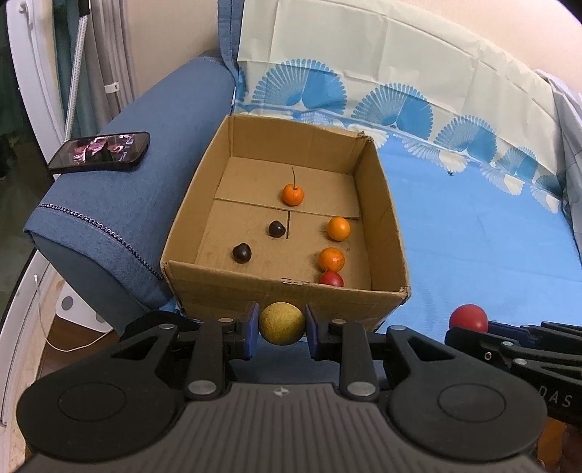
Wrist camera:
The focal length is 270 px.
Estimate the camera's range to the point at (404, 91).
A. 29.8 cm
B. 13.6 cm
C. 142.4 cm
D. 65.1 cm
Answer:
D
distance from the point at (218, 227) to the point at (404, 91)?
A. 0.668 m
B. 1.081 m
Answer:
A
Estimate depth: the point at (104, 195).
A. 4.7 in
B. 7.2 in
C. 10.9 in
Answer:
C
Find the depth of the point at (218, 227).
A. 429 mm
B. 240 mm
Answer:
A
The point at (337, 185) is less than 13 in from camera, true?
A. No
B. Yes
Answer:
A
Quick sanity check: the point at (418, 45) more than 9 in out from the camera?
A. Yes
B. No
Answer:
A
